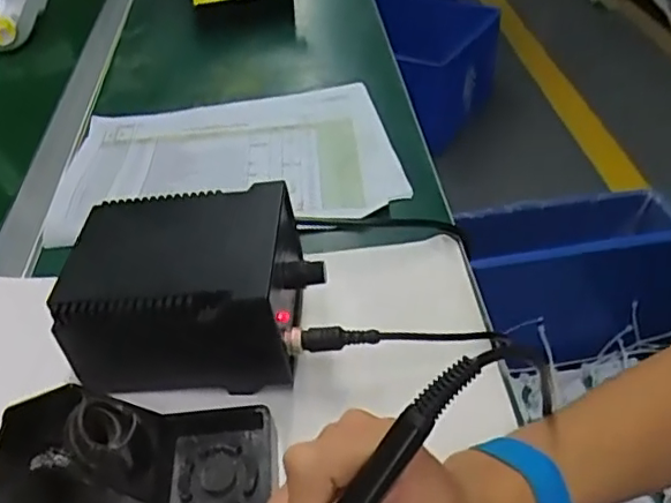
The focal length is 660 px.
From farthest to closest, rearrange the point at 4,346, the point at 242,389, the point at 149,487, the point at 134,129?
the point at 134,129
the point at 4,346
the point at 242,389
the point at 149,487

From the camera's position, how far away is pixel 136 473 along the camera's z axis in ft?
1.123

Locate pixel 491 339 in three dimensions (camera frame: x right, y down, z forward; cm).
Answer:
(10.2, 5.8, 44.0)

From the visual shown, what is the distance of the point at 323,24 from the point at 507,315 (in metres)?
0.465

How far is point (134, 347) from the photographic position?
39.9cm

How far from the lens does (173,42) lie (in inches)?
33.54

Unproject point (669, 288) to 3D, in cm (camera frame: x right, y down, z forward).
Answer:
(38.4, 4.3, 78.3)

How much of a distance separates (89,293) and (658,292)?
656mm

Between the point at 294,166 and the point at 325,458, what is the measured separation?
39.2 cm

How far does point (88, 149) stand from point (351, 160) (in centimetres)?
27.3

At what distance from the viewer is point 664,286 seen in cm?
78.0

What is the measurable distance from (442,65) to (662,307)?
3.274ft

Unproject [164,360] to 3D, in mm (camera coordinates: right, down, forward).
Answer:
(-107, 68, 405)

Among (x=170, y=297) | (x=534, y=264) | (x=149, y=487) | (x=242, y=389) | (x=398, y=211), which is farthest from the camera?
(x=534, y=264)

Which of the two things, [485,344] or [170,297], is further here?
[485,344]

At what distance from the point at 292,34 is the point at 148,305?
55.4 cm

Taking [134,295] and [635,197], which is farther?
[635,197]

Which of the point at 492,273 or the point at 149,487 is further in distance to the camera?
the point at 492,273

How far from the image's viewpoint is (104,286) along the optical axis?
389mm

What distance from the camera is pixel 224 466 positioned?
1.255ft

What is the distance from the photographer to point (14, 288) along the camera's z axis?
1.663 feet

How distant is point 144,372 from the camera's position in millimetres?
413

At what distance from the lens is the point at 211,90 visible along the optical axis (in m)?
0.814
